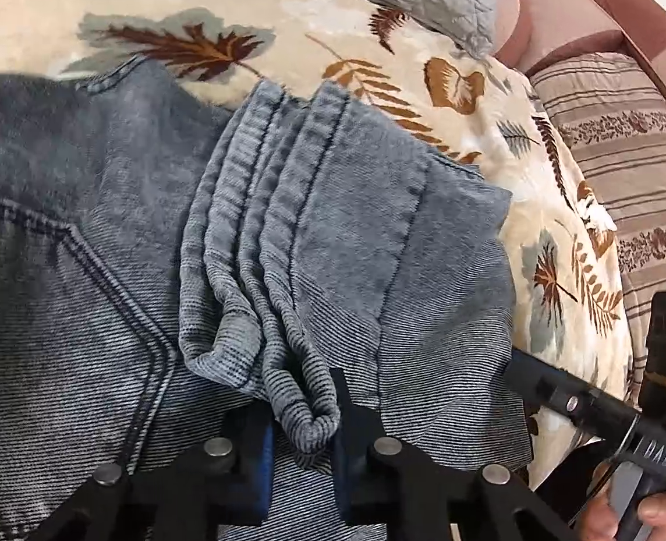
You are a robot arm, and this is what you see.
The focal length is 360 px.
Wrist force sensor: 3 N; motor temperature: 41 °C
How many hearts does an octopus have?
An octopus has three hearts.

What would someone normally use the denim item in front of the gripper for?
Wearing as clothing

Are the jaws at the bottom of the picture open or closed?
Open, with fabric between them

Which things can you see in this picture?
Grey jeans, leaf-patterned bedspread, pillow, striped fabric, black grippers, part of a hand

How far is point (293, 149) from the stacked leg hems near (274, 248)?
About 4.7cm.

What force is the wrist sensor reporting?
3 N

